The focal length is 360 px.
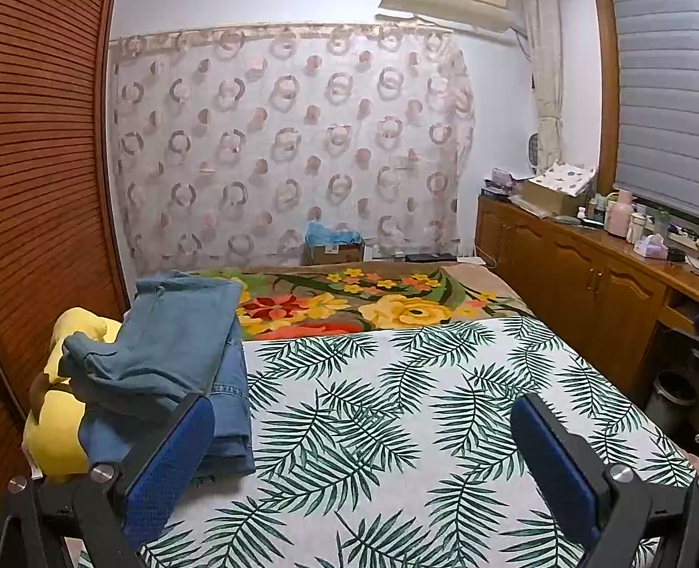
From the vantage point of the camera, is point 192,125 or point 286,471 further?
point 192,125

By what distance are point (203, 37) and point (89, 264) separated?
1509 millimetres

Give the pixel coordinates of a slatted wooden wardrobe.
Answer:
(12, 200)

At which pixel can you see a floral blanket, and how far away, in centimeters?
[370, 304], 125.0 centimeters

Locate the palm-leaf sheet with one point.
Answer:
(399, 460)

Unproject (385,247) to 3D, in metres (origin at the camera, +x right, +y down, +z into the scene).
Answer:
(0.225, -0.232, 2.248)

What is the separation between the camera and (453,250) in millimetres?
2325

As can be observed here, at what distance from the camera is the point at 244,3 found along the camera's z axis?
1546 mm

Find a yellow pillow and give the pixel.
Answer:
(55, 426)

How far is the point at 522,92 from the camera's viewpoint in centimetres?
199.0

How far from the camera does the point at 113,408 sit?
0.25 metres

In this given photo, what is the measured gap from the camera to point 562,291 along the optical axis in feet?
5.19

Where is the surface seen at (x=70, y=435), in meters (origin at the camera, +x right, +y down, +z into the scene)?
(-0.439, 0.228, 0.395)

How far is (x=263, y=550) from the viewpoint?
9.04 inches

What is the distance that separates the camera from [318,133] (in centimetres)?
194.3

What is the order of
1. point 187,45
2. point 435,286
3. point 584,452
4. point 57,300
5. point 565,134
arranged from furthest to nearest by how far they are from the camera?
point 565,134, point 187,45, point 435,286, point 57,300, point 584,452

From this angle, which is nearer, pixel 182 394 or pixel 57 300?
pixel 182 394

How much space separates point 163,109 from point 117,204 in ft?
2.10

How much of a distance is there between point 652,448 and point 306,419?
1.439ft

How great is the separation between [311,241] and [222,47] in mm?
1304

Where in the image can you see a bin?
(671,391)

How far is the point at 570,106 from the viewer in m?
1.74
